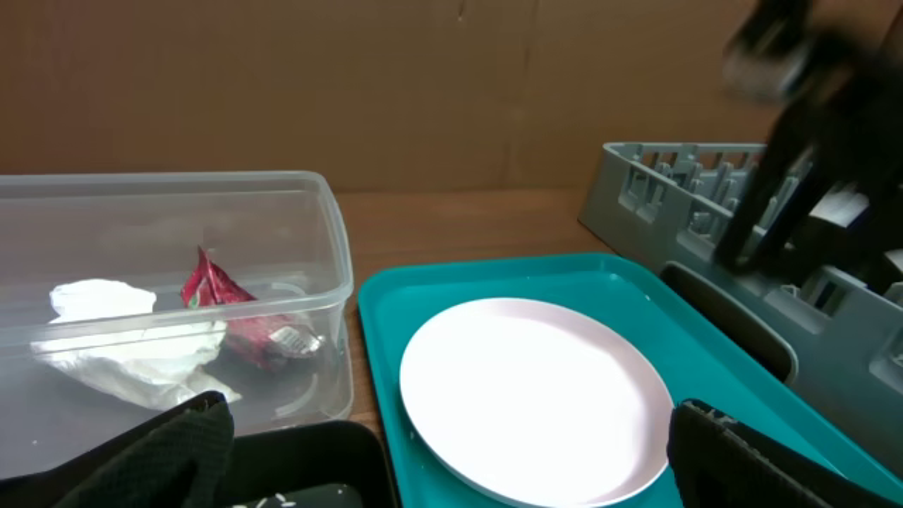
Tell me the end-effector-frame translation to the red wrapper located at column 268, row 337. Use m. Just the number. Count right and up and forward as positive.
[-0.100, -0.078, 0.133]
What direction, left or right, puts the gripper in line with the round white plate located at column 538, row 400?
right
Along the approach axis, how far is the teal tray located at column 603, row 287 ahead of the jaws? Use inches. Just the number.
13.2
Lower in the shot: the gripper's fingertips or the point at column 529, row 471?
the point at column 529, row 471
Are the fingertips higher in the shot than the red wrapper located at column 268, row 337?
no
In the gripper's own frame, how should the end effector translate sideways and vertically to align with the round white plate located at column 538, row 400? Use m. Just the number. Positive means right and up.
[0.060, -0.159]
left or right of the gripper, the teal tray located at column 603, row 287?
right
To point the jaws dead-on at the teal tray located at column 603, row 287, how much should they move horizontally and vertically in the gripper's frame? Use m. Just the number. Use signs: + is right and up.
[0.153, -0.162]
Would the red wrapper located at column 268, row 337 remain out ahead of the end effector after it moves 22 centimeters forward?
no
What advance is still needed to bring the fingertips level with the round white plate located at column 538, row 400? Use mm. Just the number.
173
